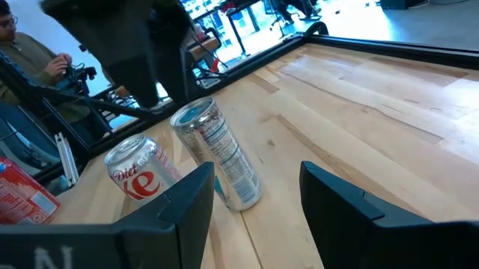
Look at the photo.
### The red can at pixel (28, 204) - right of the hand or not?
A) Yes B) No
B

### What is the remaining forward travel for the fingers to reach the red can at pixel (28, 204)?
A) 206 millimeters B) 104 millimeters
A

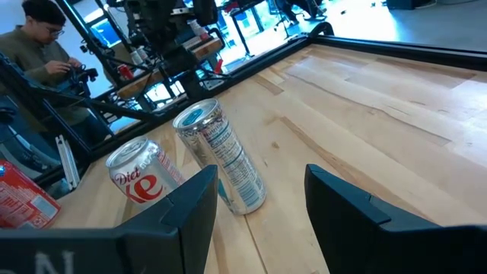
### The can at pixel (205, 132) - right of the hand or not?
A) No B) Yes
A

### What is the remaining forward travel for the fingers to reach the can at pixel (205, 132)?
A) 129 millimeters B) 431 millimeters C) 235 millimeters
A

